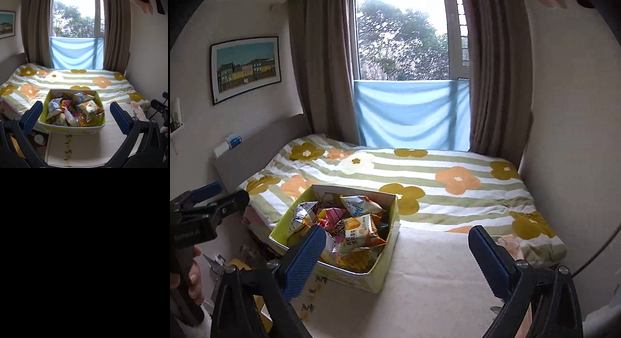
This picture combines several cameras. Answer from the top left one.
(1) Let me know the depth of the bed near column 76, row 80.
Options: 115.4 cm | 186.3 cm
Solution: 115.4 cm
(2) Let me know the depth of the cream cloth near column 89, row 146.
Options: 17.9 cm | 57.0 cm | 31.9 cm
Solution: 31.9 cm
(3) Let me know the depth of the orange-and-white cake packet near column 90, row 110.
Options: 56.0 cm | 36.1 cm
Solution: 36.1 cm
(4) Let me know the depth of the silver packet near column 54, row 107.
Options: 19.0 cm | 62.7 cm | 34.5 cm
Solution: 34.5 cm
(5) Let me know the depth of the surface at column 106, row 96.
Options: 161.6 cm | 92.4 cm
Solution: 92.4 cm
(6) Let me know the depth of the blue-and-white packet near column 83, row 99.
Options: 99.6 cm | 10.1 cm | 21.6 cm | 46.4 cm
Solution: 46.4 cm
